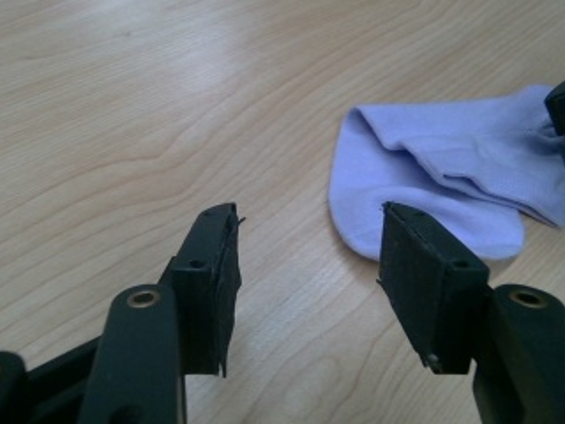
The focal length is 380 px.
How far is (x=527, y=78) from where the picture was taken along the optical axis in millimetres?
228

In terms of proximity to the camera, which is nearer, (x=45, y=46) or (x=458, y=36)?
(x=45, y=46)

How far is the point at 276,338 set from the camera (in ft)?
0.45

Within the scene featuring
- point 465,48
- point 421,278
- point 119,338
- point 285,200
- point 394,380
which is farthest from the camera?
point 465,48

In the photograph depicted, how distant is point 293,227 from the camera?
16.2 centimetres

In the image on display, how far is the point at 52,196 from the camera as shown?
16.2 centimetres

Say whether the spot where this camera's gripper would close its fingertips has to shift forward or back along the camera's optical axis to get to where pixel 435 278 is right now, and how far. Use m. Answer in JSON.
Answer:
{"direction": "back", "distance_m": 0.039}

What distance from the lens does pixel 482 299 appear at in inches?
2.81

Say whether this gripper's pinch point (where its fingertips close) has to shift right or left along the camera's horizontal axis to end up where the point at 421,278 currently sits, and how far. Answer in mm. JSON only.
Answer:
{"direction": "right", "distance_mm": 23}

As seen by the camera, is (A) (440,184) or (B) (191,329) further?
(A) (440,184)

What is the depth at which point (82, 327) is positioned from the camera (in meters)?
0.13

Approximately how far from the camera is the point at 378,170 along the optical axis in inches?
6.98

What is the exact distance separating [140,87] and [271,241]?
0.383 feet

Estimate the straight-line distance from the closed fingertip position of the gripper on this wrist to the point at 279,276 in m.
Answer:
0.04

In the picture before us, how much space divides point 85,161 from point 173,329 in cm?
14.1

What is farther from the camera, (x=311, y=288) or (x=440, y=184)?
(x=440, y=184)

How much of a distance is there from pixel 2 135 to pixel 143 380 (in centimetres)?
18.3

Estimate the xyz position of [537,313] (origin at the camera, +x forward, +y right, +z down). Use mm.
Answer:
(64, 42, 17)

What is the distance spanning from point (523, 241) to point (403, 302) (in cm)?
9.9

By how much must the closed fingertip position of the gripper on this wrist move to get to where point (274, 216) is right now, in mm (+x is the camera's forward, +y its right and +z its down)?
(50, -9, -6)

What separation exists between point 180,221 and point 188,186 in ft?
0.06

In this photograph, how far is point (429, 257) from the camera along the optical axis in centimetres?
7.7

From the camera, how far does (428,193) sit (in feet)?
0.53

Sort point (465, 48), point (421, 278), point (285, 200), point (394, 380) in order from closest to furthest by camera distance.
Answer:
point (421, 278) < point (394, 380) < point (285, 200) < point (465, 48)

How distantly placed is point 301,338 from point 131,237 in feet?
0.26

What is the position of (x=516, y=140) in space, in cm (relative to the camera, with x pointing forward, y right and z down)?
(18.8, 11.3, -3.5)

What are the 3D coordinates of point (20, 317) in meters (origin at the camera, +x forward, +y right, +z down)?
(0.134, -0.094, 0.038)
